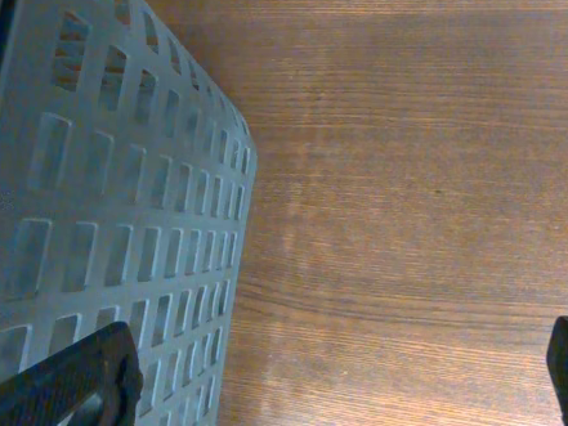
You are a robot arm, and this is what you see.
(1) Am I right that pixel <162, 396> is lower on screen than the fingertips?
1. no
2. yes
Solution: 2
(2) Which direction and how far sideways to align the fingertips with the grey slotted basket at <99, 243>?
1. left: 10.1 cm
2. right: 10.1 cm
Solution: 1
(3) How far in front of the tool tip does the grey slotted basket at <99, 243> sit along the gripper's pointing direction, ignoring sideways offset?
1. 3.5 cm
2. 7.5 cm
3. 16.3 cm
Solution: 2
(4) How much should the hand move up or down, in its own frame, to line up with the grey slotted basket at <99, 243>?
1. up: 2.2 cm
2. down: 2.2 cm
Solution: 2
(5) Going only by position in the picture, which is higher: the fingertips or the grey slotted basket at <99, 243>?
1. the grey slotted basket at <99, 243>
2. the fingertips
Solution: 1
